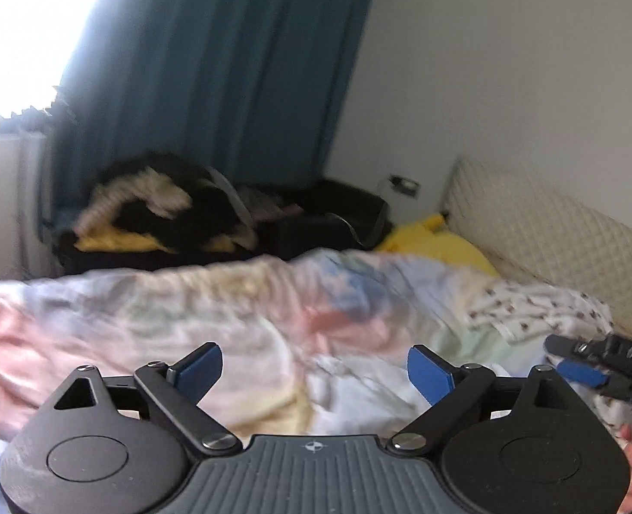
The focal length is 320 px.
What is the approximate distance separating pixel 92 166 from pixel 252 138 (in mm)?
880

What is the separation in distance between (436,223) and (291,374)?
848mm

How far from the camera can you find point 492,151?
1.27 m

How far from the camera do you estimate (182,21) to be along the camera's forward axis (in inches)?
45.63

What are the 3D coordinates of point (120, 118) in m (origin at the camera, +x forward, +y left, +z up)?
(1.216, 0.916, 0.661)

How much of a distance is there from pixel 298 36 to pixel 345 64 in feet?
1.33

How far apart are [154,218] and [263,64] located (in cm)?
104.5

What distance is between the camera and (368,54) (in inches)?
70.26

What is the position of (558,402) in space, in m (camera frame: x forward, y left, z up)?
(0.065, -0.070, -0.040)

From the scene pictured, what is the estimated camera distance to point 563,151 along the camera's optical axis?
1002 mm

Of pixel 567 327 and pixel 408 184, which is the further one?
pixel 408 184

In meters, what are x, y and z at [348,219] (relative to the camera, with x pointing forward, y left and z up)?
(1.572, -0.157, 0.184)

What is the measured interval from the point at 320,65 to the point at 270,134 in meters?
0.55

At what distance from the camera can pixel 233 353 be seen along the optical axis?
0.50m

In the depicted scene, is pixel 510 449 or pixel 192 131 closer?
pixel 510 449

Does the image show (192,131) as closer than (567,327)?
No

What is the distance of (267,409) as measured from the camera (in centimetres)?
39.6

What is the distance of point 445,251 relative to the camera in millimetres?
966

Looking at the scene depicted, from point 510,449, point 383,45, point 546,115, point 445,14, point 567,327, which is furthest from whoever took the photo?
point 383,45

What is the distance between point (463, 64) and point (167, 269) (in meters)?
1.69

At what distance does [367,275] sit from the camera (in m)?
0.78

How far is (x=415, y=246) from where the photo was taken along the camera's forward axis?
106.0cm

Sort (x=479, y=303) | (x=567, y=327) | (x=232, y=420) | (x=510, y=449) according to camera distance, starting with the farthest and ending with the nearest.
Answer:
(x=479, y=303) → (x=567, y=327) → (x=232, y=420) → (x=510, y=449)
